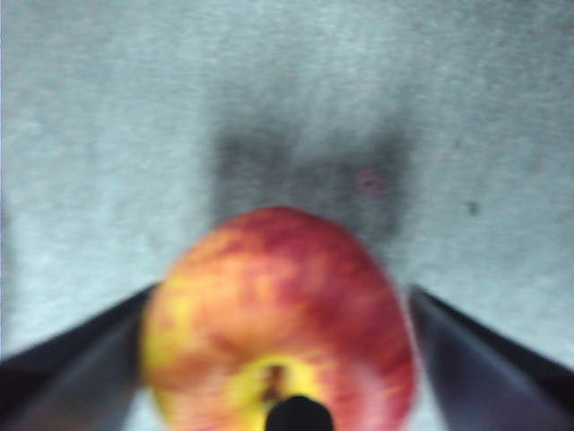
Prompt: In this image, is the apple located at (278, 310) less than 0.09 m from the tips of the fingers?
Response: yes

